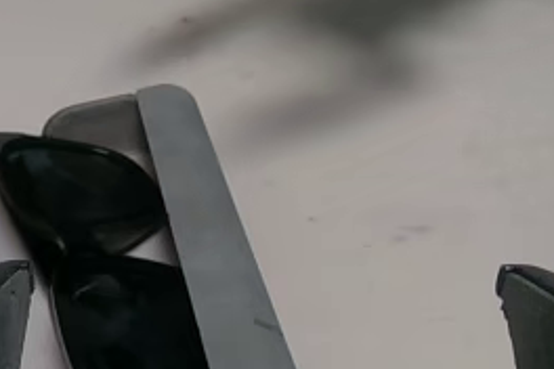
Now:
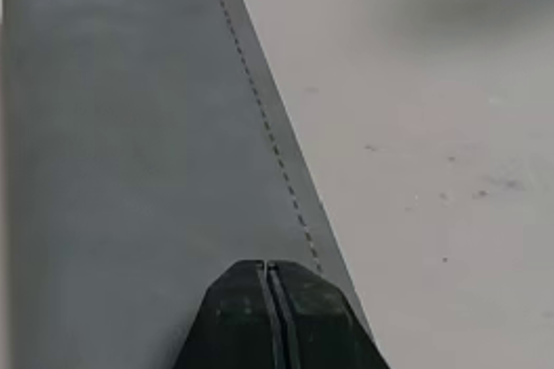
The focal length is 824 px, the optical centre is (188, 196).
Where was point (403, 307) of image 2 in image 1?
[336, 331]
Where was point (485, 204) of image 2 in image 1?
[400, 246]
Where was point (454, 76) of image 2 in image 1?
[378, 152]
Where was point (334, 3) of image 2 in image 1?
[284, 111]
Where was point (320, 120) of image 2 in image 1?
[273, 204]
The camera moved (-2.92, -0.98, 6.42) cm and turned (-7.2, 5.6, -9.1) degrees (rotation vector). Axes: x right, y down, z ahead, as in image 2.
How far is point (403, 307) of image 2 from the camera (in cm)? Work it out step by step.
Match in image 1: (336, 331)
Lens distortion: small
Without the rotation = (336, 331) rotated by (7.2, -5.6, 9.1) degrees = (238, 240)
Disparity in x = 238 - 403 = -165 px
Pixels from centre = 238 - 188 = 50 px
Depth = (focal length * move right - pixels from centre * move ahead) / disparity = (824 * (-2.92) - 50 * 6.42) / (-165) = (-2406.08 - 321) / (-165) = -2727.08 / (-165) = 16.5 cm
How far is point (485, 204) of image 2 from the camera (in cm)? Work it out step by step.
Match in image 1: (400, 246)
Lens distortion: small
Without the rotation = (400, 246) rotated by (7.2, -5.6, 9.1) degrees = (314, 169)
Disparity in x = 314 - 485 = -171 px
Pixels from centre = 314 - 188 = 126 px
Depth = (focal length * move right - pixels from centre * move ahead) / disparity = (824 * (-2.92) - 126 * 6.42) / (-171) = (-2406.08 - 808.92) / (-171) = -3215 / (-171) = 18.8 cm
